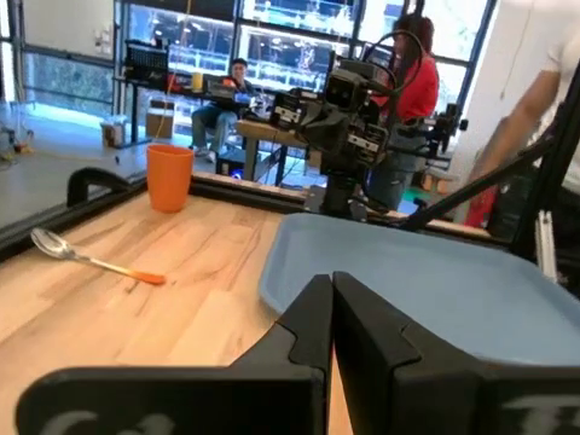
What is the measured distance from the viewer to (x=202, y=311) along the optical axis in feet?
1.377

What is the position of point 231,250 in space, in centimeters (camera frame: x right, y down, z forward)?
(-8.6, 4.9, 57.4)

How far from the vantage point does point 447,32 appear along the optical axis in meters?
3.860

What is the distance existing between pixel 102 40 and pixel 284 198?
450.6cm

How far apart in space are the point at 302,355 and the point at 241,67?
440.8cm

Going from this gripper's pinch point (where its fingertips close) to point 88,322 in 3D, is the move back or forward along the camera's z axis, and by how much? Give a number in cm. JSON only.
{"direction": "forward", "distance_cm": 26.1}

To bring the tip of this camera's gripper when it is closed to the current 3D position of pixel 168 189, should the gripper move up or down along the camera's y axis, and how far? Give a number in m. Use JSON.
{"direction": "up", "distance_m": 0.068}

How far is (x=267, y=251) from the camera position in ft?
1.948

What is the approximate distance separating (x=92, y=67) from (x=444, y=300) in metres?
4.947

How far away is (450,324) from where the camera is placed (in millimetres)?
477

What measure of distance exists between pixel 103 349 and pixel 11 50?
4.986m

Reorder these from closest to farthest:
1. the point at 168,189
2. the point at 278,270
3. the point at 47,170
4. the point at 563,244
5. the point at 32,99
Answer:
the point at 278,270 → the point at 168,189 → the point at 563,244 → the point at 47,170 → the point at 32,99

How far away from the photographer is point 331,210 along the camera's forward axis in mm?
764

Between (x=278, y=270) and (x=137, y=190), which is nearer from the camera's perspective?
(x=278, y=270)

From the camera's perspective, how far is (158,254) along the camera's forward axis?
52.1 cm

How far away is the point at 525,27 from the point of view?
146.47 inches

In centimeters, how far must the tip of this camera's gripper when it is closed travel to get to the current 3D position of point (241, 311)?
34.0

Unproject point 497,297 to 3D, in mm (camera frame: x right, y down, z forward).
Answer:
(309, 120, 575)

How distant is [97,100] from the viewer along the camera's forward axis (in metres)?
4.551

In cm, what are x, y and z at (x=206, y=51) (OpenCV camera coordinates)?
(-91.5, -181.3, 428.2)

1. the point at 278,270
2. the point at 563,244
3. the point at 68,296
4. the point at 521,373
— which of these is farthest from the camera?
the point at 563,244

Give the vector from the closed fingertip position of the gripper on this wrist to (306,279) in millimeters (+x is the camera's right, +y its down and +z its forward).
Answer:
(11, 63, 413)

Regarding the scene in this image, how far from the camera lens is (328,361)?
6.3 cm

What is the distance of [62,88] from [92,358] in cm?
511.6

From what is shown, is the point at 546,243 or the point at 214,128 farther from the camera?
the point at 214,128

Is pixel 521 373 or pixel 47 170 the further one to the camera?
pixel 47 170

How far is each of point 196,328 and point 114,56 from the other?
4.789 metres
